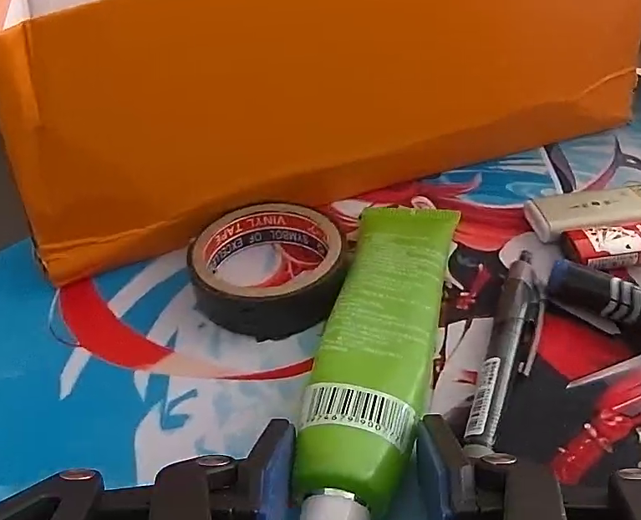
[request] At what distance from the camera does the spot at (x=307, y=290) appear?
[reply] The depth is 196 mm.
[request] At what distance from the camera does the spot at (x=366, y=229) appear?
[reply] The depth is 218 mm.
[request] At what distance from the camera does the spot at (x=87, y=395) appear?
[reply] The depth is 189 mm.
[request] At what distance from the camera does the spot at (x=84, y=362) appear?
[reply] The depth is 199 mm.
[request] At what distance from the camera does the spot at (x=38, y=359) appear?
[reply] The depth is 201 mm.
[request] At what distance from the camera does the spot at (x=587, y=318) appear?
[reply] The depth is 199 mm.
